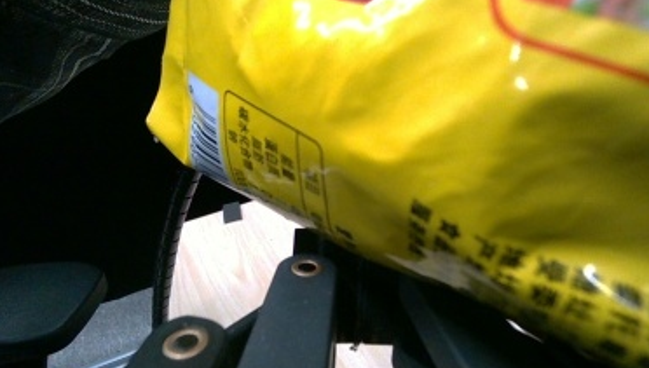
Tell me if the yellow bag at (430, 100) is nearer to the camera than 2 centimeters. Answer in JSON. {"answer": false}
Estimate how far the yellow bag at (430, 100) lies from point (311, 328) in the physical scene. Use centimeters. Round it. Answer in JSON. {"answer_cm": 4}
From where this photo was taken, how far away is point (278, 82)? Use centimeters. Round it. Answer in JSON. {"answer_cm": 6}
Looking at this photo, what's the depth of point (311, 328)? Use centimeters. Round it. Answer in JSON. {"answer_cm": 6}
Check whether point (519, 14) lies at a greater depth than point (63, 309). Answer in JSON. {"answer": false}
